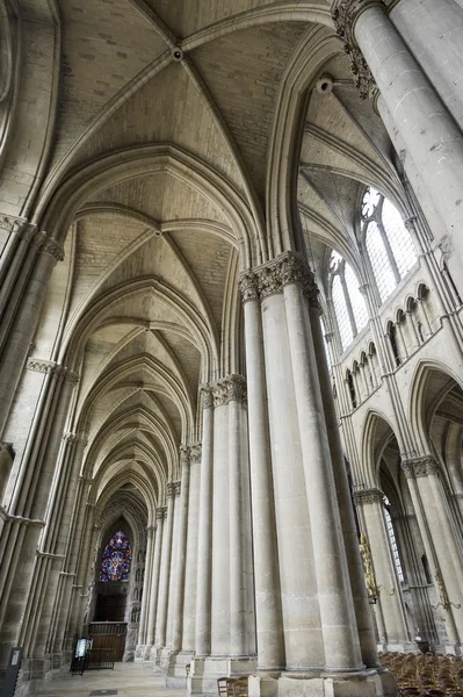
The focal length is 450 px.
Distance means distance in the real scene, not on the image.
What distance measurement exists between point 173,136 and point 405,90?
7.87 meters

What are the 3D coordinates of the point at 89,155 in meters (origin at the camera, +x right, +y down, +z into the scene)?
(-3.10, -4.23, 9.91)

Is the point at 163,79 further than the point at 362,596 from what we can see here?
Yes

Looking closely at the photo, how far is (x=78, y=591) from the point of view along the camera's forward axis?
2288cm

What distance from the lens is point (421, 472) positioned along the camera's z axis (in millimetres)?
14297

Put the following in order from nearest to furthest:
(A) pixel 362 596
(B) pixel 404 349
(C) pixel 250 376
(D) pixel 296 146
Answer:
1. (A) pixel 362 596
2. (C) pixel 250 376
3. (D) pixel 296 146
4. (B) pixel 404 349

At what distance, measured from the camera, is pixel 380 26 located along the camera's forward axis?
15.2 ft

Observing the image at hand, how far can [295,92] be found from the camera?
9547mm

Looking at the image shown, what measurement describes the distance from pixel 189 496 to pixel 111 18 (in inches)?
529

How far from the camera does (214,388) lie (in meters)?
13.0

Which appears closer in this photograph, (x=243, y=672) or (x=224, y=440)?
(x=243, y=672)

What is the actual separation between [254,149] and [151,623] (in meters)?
21.9

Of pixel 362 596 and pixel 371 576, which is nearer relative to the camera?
pixel 362 596

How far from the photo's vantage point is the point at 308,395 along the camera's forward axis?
7.17 m

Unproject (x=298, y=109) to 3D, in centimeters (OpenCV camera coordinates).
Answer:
(145, -512, 973)

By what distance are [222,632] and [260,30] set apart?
12.6 meters

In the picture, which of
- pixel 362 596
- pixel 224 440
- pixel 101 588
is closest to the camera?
pixel 362 596

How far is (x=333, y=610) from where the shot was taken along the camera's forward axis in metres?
5.65

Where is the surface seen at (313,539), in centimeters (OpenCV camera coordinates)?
(112, 260, 618)

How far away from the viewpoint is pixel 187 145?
10953 mm

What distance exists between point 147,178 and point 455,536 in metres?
13.6

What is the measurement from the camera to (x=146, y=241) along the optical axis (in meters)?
13.5

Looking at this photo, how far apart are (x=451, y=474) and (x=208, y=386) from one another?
13.9 m
